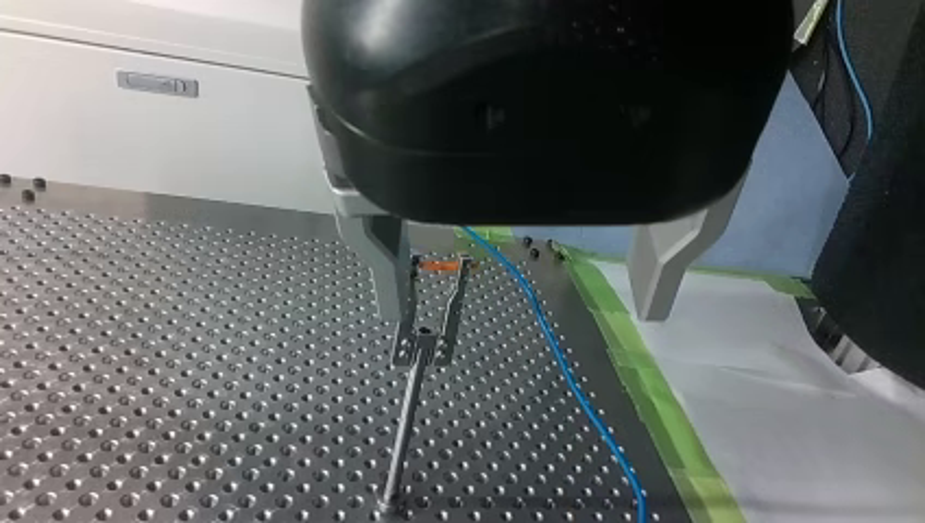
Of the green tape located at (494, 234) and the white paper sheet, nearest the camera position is the white paper sheet.
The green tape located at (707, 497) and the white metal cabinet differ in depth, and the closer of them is the green tape.
